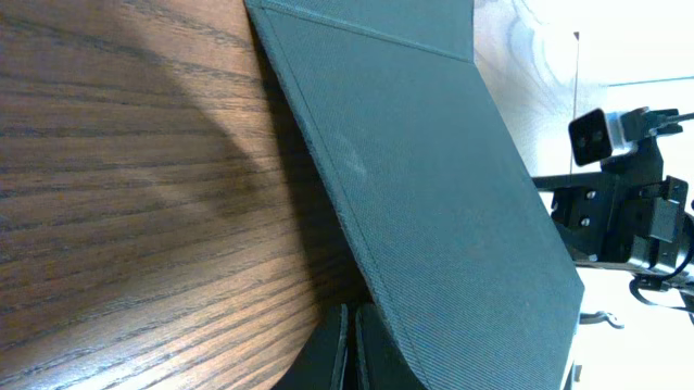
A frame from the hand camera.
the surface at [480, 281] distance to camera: 13.9 centimetres
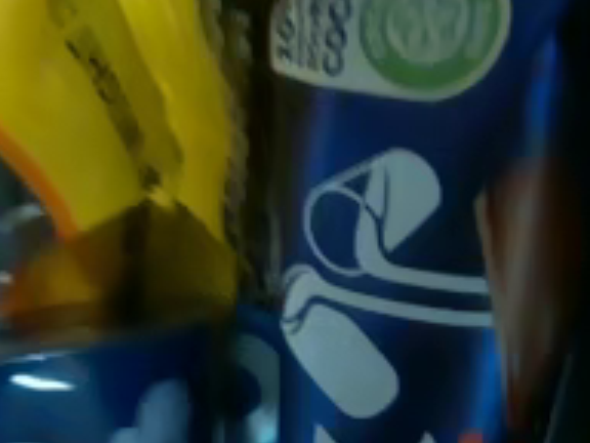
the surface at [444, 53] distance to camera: 6.9 centimetres
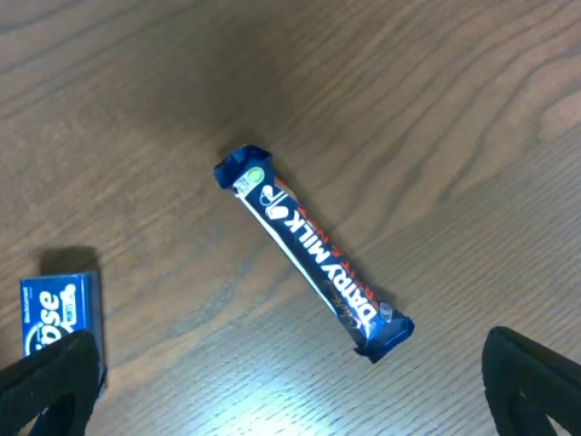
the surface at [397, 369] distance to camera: 24.6 centimetres
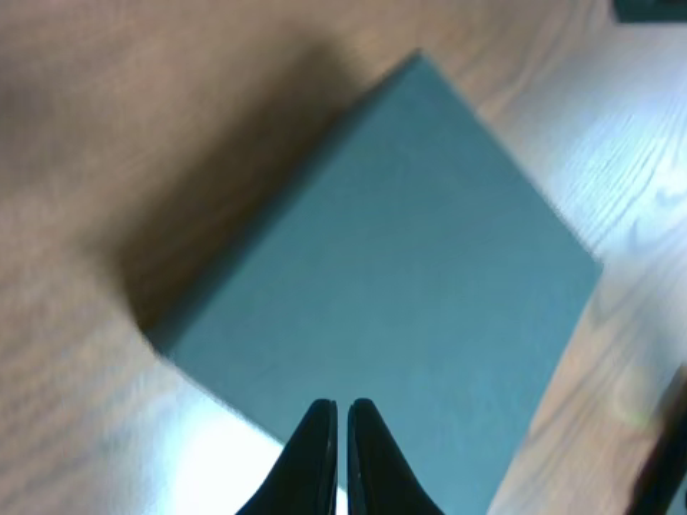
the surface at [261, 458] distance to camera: 28.0 centimetres
